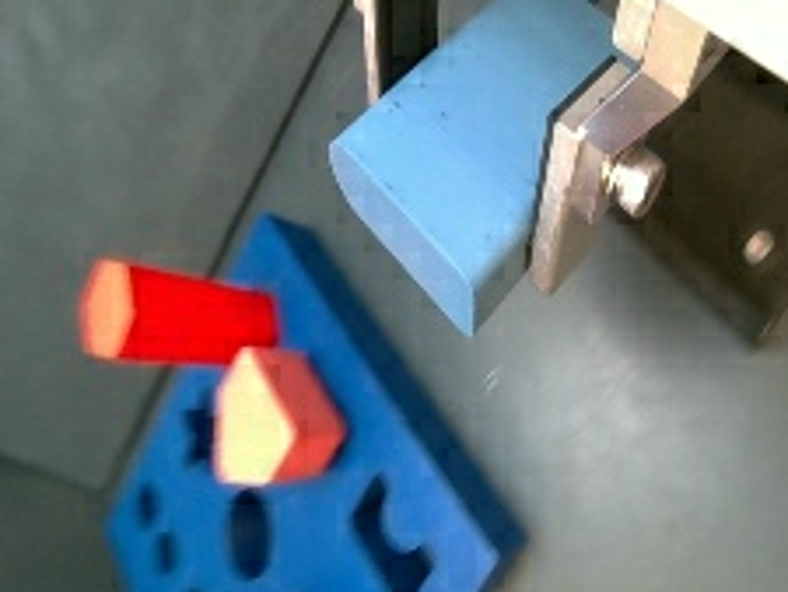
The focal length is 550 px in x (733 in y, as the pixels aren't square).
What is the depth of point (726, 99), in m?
0.280
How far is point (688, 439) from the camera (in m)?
0.281
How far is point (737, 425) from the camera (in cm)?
27.1
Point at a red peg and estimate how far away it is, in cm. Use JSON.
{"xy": [127, 313], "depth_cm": 27.1}
